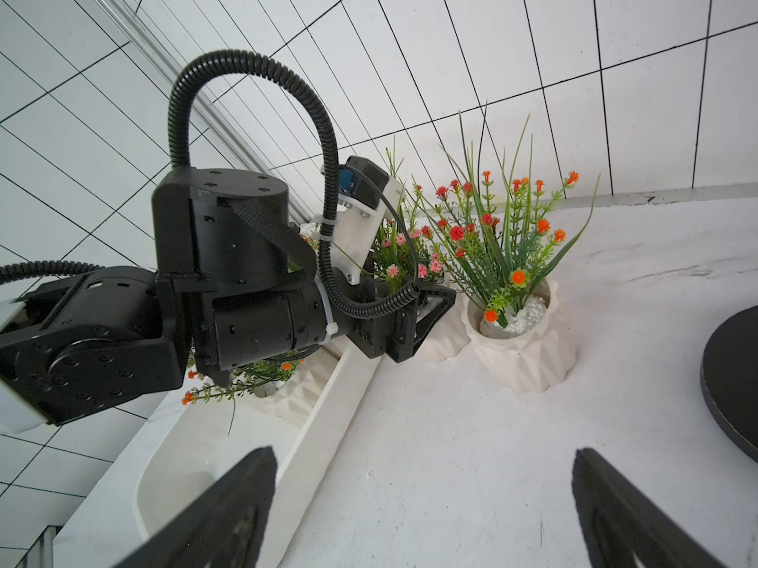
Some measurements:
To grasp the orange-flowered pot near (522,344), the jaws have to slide right.
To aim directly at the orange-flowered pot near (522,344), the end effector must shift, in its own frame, down.
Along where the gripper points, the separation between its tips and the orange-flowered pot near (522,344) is 0.140m.
